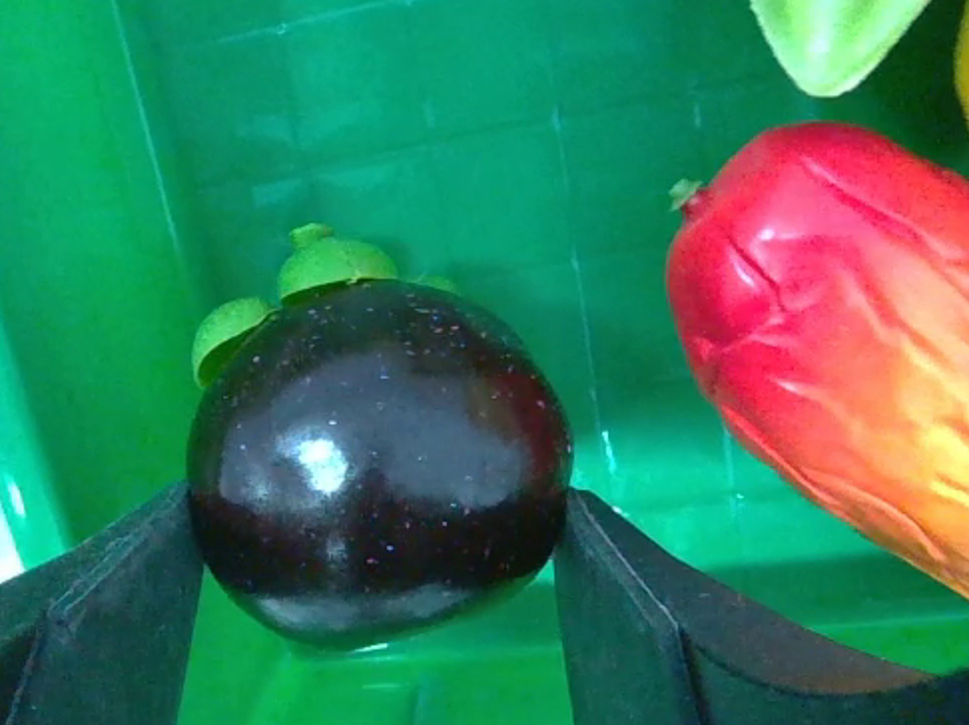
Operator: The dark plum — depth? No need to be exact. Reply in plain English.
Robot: Its depth is about 125 millimetres.
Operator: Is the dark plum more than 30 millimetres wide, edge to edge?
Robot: yes
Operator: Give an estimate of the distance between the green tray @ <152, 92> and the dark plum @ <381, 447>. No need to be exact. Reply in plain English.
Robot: Roughly 97 millimetres.
